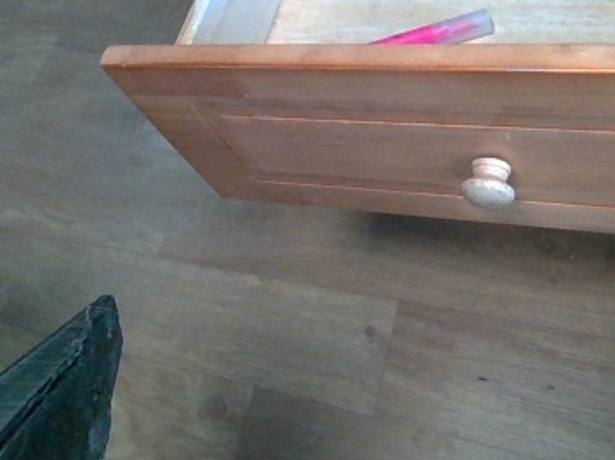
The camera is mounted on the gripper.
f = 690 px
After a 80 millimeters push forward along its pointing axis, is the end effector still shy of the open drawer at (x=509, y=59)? yes
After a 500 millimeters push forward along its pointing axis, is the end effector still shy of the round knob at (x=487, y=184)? no
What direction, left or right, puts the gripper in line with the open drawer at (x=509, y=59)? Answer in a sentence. Compared with the jaws, the open drawer at (x=509, y=59) is off to the right.
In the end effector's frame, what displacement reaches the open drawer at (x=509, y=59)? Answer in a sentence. Go 58 millimeters to the right, 29 millimeters down and 170 millimeters forward.
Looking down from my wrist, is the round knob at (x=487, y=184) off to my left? no
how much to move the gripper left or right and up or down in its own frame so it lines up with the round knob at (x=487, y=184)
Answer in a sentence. Move the gripper 60 millimeters to the right and 97 millimeters down.
